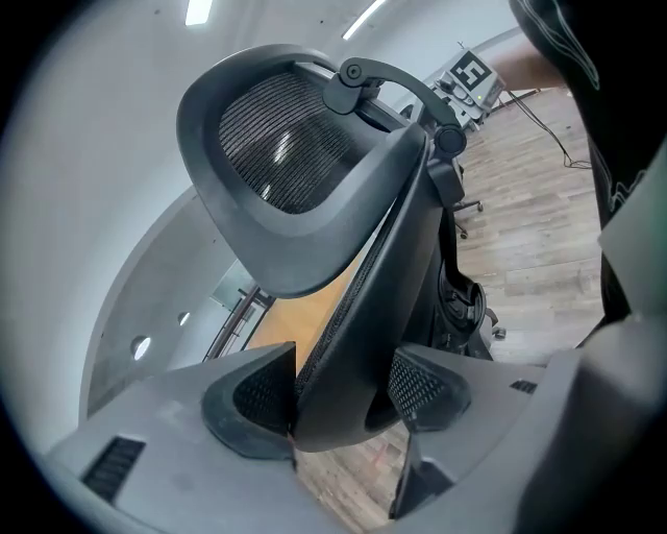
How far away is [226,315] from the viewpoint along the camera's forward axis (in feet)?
18.846

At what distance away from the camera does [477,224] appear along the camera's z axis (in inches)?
46.19

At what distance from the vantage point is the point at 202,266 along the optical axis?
4.762 m

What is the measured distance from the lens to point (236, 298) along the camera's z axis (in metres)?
6.353

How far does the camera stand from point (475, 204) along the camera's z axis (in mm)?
1290

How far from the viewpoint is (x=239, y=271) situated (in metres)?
6.667
